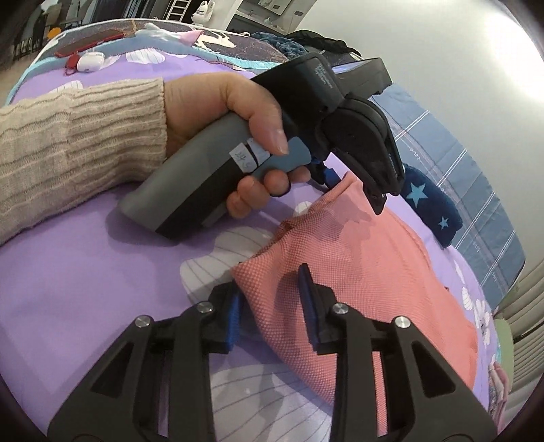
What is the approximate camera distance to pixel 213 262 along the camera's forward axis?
11.2 cm

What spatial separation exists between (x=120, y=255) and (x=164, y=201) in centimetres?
3.8

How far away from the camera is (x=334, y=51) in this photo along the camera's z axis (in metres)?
0.994

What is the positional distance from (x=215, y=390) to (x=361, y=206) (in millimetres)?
204

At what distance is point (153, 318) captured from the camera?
0.078 m

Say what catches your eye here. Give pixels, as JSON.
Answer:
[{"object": "beige knit sleeve", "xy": [68, 143]}]

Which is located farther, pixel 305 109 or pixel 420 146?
pixel 420 146

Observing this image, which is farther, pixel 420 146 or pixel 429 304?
pixel 420 146

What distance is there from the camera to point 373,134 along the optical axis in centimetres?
10.2

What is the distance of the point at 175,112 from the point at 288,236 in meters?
0.101

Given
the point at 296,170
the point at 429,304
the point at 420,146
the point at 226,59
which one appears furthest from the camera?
the point at 420,146

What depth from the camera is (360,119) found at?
98mm

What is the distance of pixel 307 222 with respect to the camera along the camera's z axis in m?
0.143

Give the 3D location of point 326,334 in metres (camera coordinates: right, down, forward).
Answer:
(0.021, 0.045, 0.069)

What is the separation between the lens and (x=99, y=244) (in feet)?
0.267

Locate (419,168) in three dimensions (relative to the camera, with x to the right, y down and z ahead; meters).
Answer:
(0.699, -0.226, 0.793)

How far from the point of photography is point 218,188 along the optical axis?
10.8cm

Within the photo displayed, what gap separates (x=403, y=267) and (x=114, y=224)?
253 mm
